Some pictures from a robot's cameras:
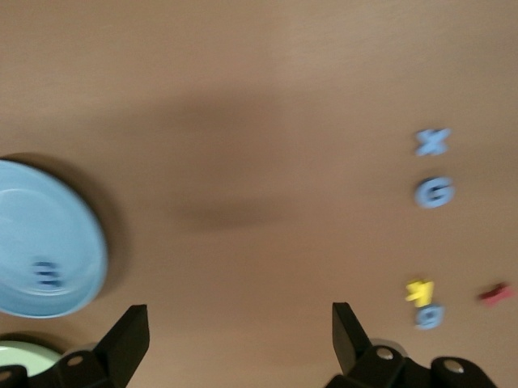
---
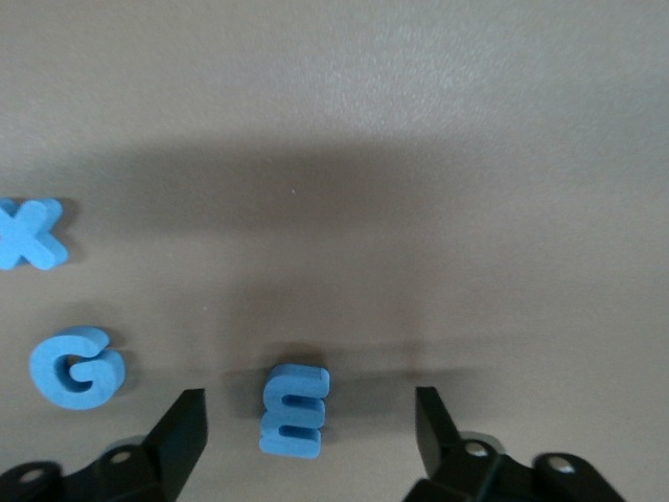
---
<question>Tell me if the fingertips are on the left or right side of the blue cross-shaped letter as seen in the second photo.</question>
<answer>right</answer>
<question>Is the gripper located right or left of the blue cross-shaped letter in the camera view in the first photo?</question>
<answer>left</answer>
